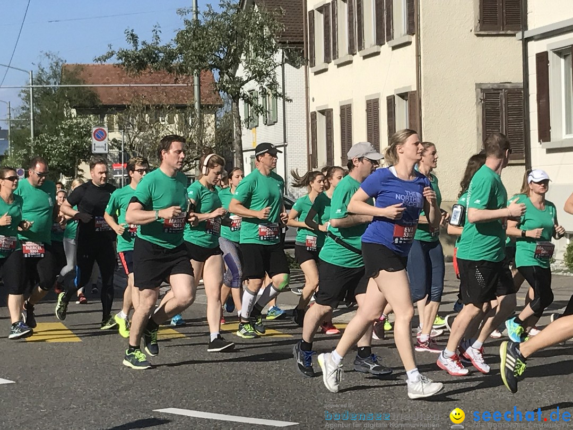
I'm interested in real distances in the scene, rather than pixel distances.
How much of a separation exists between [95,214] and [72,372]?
359cm

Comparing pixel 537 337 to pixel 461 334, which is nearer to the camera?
pixel 537 337

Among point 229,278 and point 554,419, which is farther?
point 229,278

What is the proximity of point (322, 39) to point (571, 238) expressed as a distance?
14.9 metres

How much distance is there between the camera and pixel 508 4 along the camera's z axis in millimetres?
26172

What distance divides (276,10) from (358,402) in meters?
27.0

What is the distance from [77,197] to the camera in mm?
12766

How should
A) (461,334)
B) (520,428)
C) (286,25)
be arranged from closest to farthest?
(520,428) < (461,334) < (286,25)

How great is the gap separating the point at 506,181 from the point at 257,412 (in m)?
19.9

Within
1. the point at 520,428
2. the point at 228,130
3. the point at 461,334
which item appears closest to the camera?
the point at 520,428

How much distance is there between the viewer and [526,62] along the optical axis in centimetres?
2177

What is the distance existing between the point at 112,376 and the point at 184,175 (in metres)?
1.83

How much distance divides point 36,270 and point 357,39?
19048mm

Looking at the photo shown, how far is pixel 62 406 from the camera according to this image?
7785 mm

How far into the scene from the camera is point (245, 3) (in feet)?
148

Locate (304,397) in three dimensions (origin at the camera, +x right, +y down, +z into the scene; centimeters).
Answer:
(13, 131, 796)

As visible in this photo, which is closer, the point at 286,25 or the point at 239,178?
the point at 239,178

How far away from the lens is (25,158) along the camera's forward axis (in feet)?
232

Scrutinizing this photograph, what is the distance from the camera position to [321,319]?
8.90 m

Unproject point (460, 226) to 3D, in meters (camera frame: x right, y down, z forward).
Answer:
(1.37, 0.09, 8.78)

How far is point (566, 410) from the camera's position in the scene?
284 inches

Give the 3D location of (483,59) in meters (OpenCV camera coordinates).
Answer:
(4.72, -3.73, 26.69)

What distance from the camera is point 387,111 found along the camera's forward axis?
28.8 metres
